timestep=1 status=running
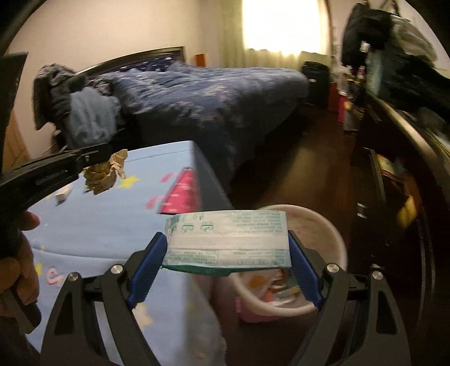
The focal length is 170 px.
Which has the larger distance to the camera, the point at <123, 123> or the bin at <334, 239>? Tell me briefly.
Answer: the point at <123, 123>
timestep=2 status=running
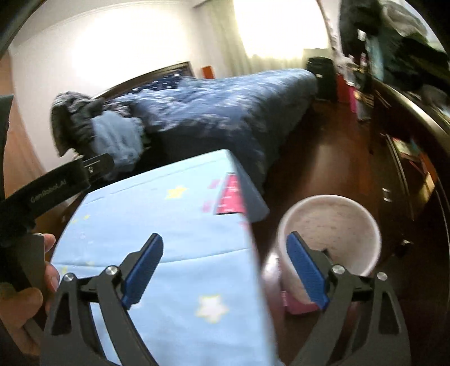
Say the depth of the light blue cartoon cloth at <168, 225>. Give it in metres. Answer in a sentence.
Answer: I'd estimate 0.293 m.
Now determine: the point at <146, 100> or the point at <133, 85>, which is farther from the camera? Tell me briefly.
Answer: The point at <133, 85>, I'd say.
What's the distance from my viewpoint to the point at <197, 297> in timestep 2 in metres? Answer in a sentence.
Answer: It's 0.181 m away.
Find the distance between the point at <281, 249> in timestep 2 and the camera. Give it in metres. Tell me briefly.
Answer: Looks like 0.286 m.
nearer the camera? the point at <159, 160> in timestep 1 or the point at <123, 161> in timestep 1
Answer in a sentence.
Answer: The point at <123, 161> in timestep 1 is nearer the lens.
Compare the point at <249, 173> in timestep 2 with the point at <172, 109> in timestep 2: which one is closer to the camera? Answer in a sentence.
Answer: That's the point at <249, 173> in timestep 2.
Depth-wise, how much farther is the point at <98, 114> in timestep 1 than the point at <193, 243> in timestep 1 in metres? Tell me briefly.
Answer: About 0.521 m.
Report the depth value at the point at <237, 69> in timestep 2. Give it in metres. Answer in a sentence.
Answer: I'd estimate 2.821 m.
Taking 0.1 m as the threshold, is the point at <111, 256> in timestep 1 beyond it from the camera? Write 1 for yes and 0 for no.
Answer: 1
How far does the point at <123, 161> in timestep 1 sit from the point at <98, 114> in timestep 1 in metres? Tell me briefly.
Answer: About 0.766 m apart.
